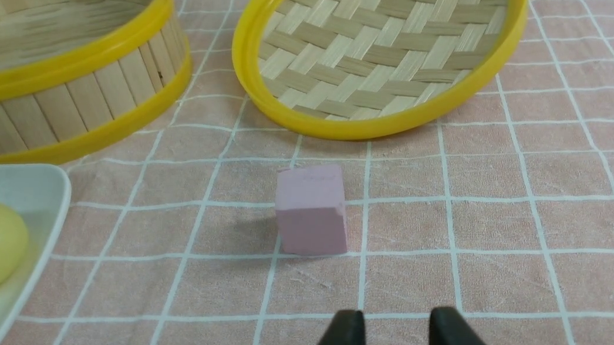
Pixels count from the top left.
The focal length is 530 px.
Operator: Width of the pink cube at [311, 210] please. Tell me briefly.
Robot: For the pink cube at [311, 210], the width is 3.4 cm.
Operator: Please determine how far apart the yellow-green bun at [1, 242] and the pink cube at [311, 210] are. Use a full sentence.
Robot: The segment joining the yellow-green bun at [1, 242] and the pink cube at [311, 210] has a length of 15.2 cm.
